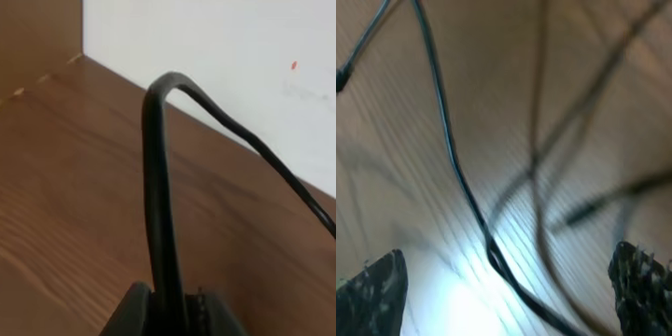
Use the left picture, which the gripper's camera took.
(1) Check whether the distance from the camera to the surface at (295, 118) is below 100 centimeters. Reply YES or NO.
Solution: YES
(2) Check whether the distance from the camera to the surface at (60, 67) is below 50 centimeters. Reply YES or NO.
Solution: NO
(3) Check whether the distance from the camera to the surface at (73, 319) is below 30 centimeters. Reply YES or NO.
Solution: NO
(4) Check whether the distance from the camera to the surface at (271, 213) is below 40 centimeters. Reply YES or NO.
Solution: NO
